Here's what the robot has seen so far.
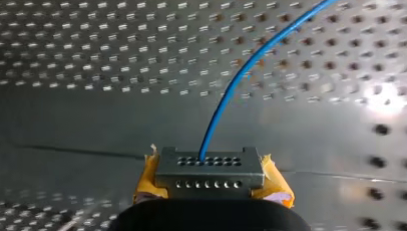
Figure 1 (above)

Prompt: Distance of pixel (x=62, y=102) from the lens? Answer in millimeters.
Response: 318 mm

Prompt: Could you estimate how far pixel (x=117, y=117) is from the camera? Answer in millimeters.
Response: 310 mm

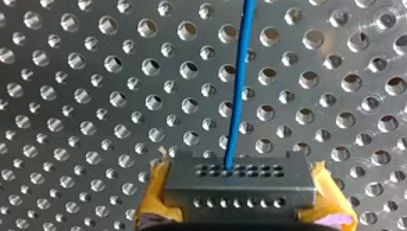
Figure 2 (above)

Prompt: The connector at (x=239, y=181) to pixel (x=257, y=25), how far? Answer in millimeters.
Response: 99 mm

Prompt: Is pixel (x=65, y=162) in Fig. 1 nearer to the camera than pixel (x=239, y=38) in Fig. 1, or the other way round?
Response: Pixel (x=239, y=38) in Fig. 1

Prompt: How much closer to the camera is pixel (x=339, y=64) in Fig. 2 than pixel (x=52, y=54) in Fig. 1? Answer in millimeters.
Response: 118 mm

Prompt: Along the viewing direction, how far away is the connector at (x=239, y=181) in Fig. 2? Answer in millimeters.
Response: 115 mm

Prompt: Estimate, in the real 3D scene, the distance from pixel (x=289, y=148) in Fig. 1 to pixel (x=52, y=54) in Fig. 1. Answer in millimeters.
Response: 254 mm

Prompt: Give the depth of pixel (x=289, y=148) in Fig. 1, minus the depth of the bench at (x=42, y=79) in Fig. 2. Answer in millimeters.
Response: 50 mm

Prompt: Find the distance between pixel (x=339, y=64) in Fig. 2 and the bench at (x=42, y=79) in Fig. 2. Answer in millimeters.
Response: 157 mm

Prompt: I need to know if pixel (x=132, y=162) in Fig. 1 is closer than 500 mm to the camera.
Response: Yes

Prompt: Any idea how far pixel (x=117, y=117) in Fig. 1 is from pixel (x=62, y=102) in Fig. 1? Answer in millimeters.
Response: 62 mm

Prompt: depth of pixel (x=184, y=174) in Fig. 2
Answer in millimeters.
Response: 121 mm

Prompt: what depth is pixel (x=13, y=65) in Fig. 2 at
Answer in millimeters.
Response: 235 mm

